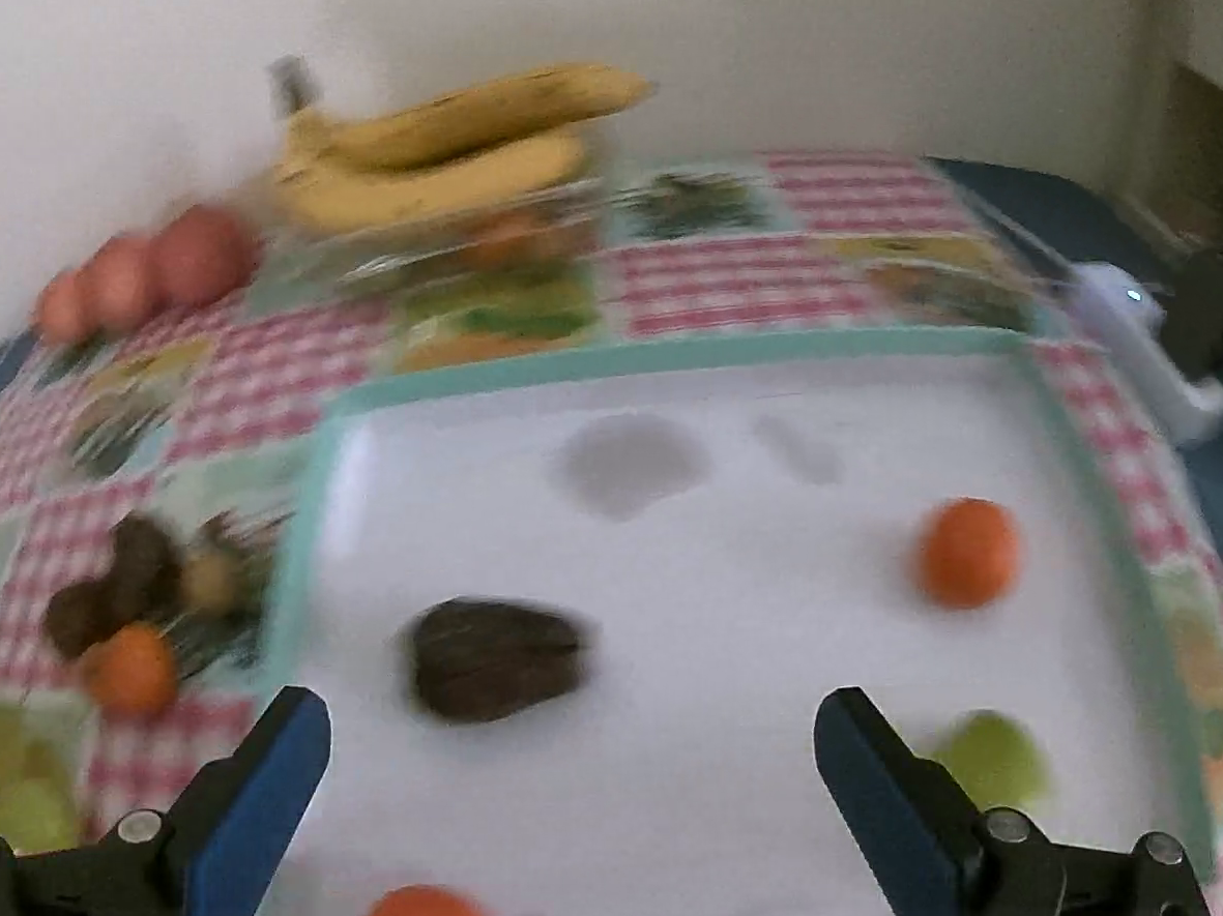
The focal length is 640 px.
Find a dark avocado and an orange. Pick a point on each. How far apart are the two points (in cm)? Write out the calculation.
Dark avocado: at (497, 660), depth ≈ 16.9 cm
Orange: at (968, 554), depth ≈ 16.5 cm
Gap in the image plane ≈ 14.3 cm
Depth gap = 16.9 − 16.5 = 0.4 cm
Straight-line distance = √(gap in the image plane² + depth gap²) = √(14.3² + 0.4²) = 14.3 cm
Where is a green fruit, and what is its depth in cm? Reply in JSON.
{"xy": [991, 759], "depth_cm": 12.8}
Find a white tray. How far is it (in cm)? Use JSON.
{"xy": [674, 355], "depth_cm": 23.0}
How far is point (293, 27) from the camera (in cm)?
31.0
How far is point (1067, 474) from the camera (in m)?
0.19
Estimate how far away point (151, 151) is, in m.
0.36
